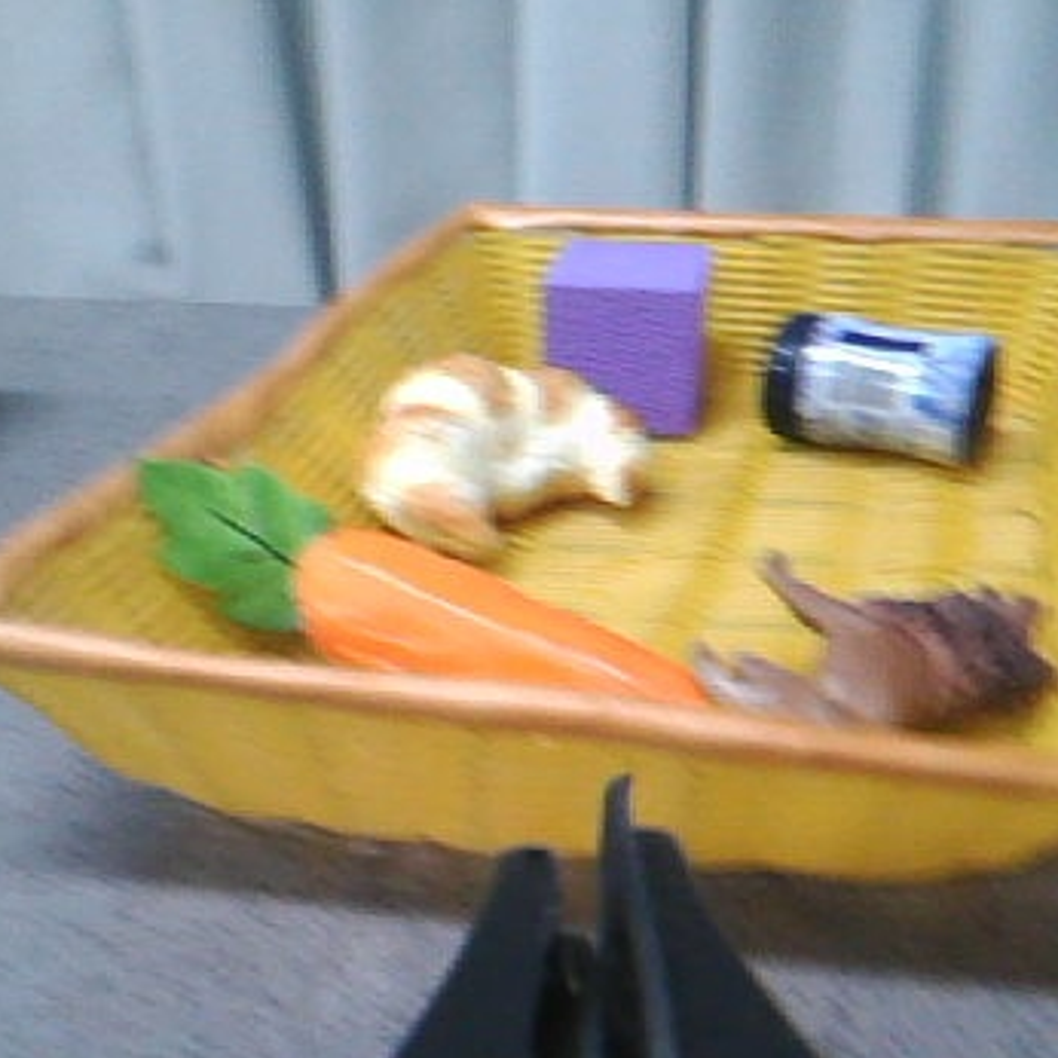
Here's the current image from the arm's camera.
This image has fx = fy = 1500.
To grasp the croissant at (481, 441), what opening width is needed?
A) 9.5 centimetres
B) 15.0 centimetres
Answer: A
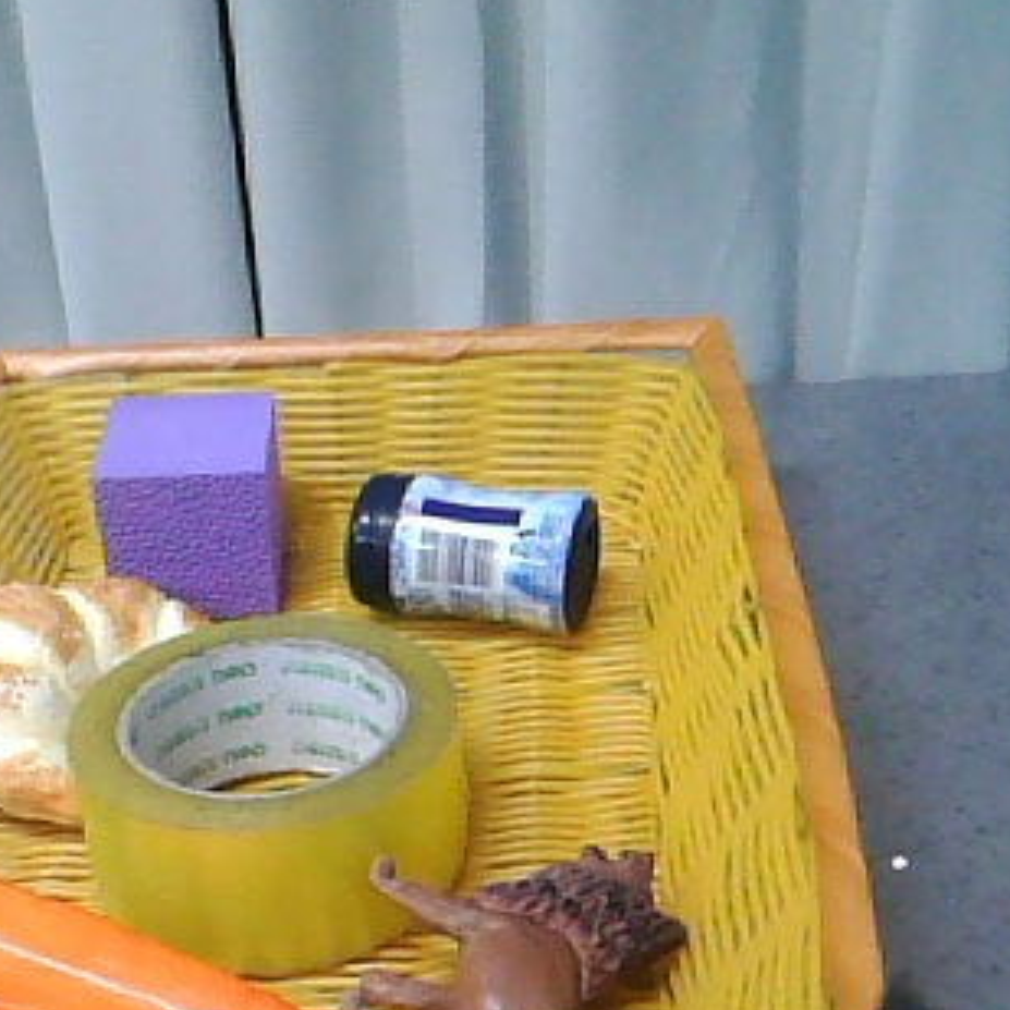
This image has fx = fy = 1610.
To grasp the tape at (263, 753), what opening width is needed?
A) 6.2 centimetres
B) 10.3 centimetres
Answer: B
